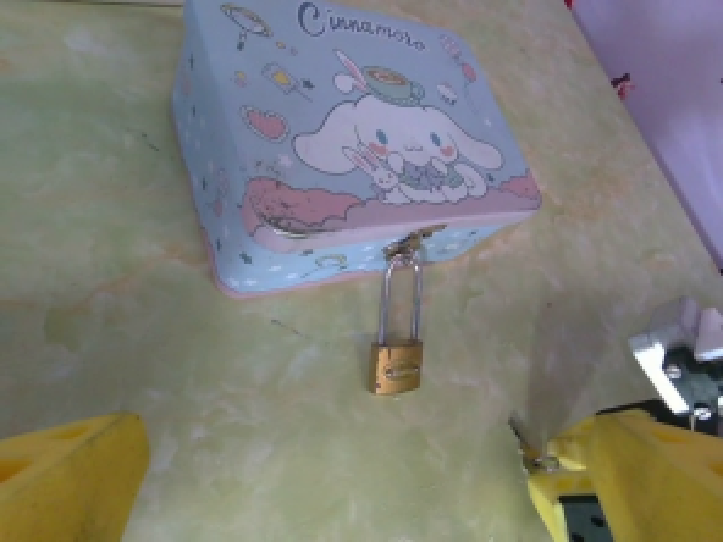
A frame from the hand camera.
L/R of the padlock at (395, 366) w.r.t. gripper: right
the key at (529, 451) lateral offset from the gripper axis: right 0.10 meters
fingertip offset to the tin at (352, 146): left 0.01 meters / up 0.03 meters / forward 0.13 meters
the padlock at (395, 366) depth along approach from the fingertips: 0.11 meters
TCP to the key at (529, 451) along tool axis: 0.12 meters
